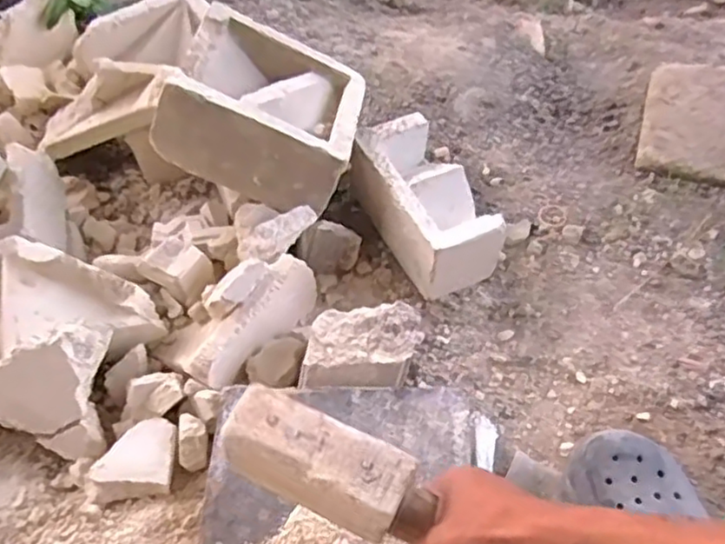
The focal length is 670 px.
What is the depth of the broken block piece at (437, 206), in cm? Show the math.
Endpoints: (373, 127), (479, 282)
Real span: about 23.1 cm
Span in pixels = sqrt((479 - 373)^2 + (282 - 127)^2) = 188 px
Depth = focal length * real span / span in pixels = 670 * 23.1 / 188 = 82.3 cm
